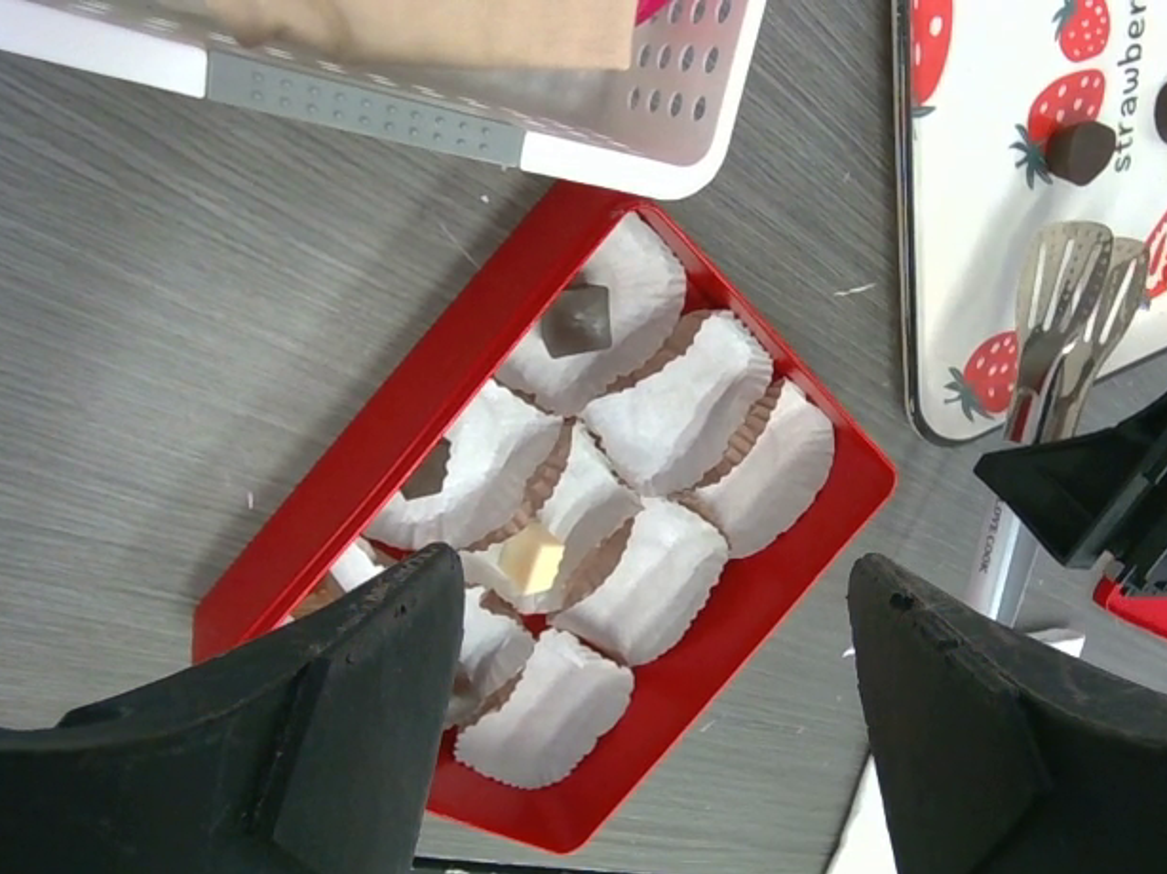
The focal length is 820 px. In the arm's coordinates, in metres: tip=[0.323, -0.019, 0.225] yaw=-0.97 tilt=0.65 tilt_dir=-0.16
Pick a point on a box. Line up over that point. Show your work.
Box: pixel (420, 399)
Going straight down, the gripper lands at: (413, 313)
Gap right in the image ≈ -0.007 m
Gap up in the image ≈ -0.023 m
Image right, in the arm's axes = (cos(yaw), sin(yaw)) = (cos(-0.97), sin(-0.97)) = (0.565, -0.825)
Image up, in the arm's axes = (-sin(yaw), cos(yaw)) = (0.825, 0.565)
Move = gap right · image right + gap up · image up = -0.007 · (0.565, -0.825) + (-0.023) · (0.825, 0.565) = (-0.023, -0.007) m
New position = tip + move = (0.323, -0.019) + (-0.023, -0.007) = (0.300, -0.026) m
Distance to move = √((-0.023)² + (-0.007)²) = 0.024 m
Lined up before moving (within 0.02 m)? 0.024 ≥ 0.02, so no
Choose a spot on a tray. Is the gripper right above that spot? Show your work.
Tray: pixel (983, 171)
Going straight down, the gripper lands at: (413, 313)
Gap right in the image ≈ 0.285 m
Gap up in the image ≈ 0.042 m
Image right, in the arm's axes = (cos(yaw), sin(yaw)) = (cos(-0.97), sin(-0.97)) = (0.565, -0.825)
Image up, in the arm's axes = (-sin(yaw), cos(yaw)) = (0.825, 0.565)
Move = gap right · image right + gap up · image up = 0.285 · (0.565, -0.825) + 0.042 · (0.825, 0.565) = (0.196, -0.211) m
New position = tip + move = (0.323, -0.019) + (0.196, -0.211) = (0.519, -0.230) m
Distance to move = √(0.196² + (-0.211)²) = 0.288 m
Lined up (within 0.02 m)? 0.288 ≥ 0.02, so no
